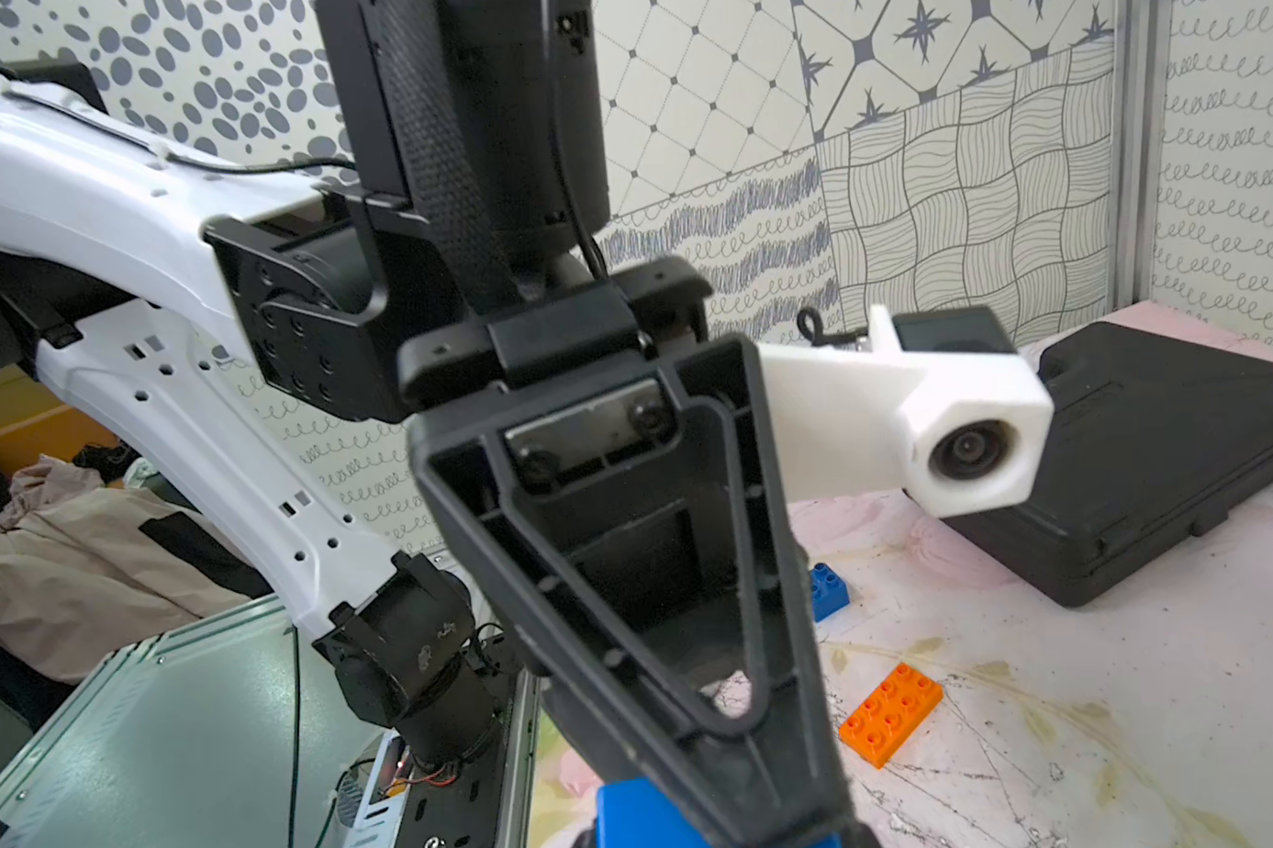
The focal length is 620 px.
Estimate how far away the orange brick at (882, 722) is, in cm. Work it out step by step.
True span ≈ 6.4 cm
Edges: (857, 751), (923, 676)
Span in pixels = √((923 - 857)² + (751 - 676)²) = 100 px
Depth = focal length · true span / span in pixels = 620 · 6.4 / 100 = 39.7 cm
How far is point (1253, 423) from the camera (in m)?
0.40
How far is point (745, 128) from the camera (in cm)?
57.4
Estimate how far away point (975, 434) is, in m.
0.15
